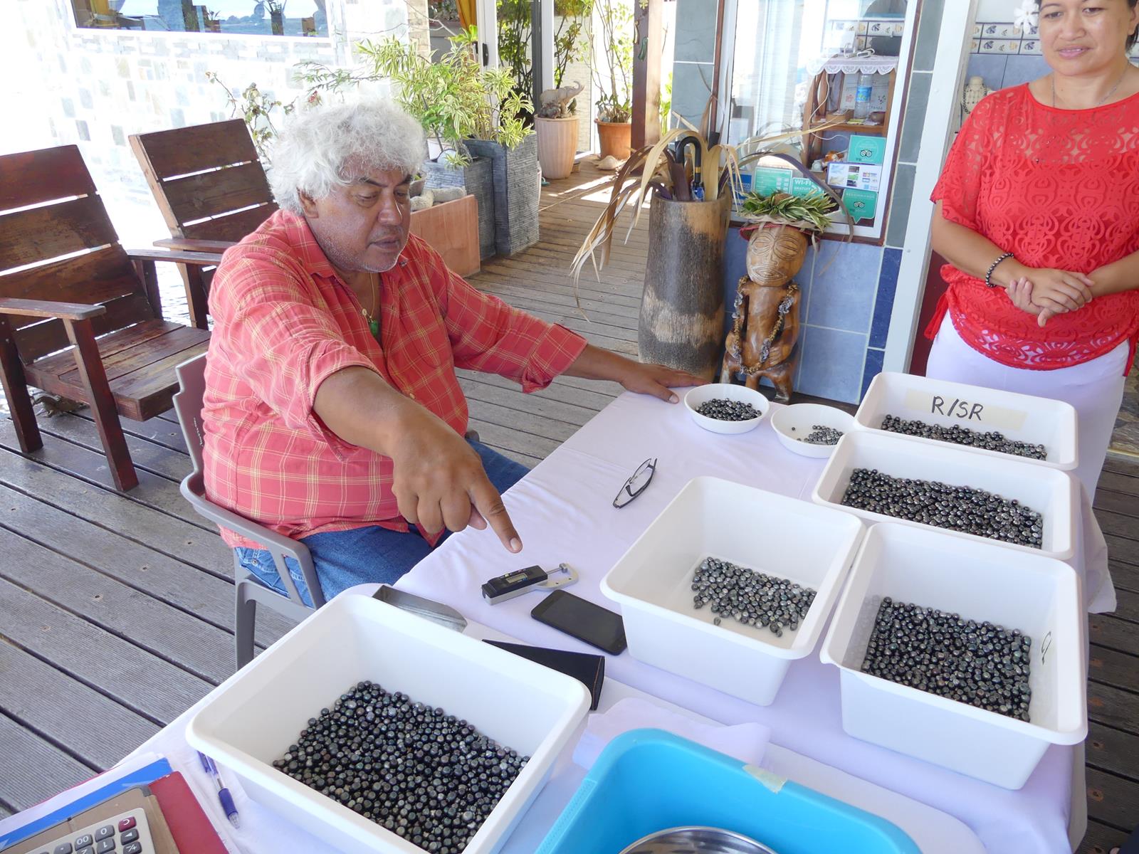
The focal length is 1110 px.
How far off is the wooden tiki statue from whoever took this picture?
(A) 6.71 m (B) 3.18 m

(B)

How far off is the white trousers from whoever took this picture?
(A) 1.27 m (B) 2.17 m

(B)

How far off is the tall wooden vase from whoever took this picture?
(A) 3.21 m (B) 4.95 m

(A)

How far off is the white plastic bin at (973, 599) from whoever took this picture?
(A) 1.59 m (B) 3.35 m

(A)

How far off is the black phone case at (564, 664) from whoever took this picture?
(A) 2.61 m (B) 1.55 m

(B)

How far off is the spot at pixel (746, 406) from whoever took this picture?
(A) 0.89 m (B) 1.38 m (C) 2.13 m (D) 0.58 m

(C)

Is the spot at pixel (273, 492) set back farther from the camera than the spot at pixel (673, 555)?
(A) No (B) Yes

(B)

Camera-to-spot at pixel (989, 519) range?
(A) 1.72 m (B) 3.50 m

(A)

